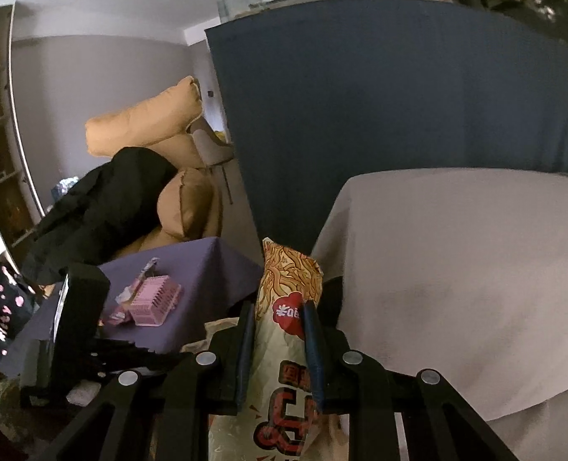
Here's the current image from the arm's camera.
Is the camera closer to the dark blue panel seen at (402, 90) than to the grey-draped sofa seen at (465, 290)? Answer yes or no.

No.

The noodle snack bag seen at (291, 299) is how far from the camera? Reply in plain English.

The depth is 4.8in.

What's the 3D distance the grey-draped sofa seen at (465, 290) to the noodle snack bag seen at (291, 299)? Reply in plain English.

Around 4.4in.

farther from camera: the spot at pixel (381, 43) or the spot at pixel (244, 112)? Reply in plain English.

The spot at pixel (244, 112) lies farther out.

